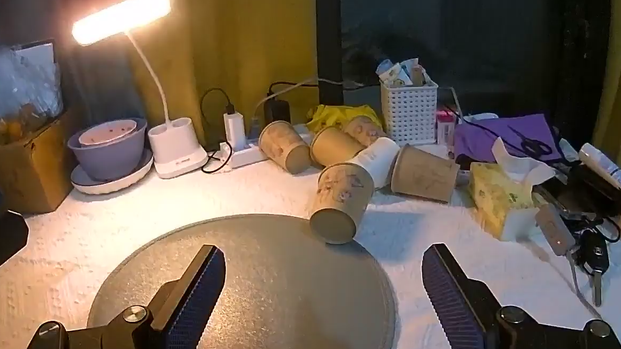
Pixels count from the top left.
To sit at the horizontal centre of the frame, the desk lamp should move right.
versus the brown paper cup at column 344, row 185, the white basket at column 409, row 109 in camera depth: farther
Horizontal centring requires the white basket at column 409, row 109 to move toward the left.
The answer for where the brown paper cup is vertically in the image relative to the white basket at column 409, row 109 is down.
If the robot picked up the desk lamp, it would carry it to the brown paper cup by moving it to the right in the frame.
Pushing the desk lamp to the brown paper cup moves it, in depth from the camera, closer
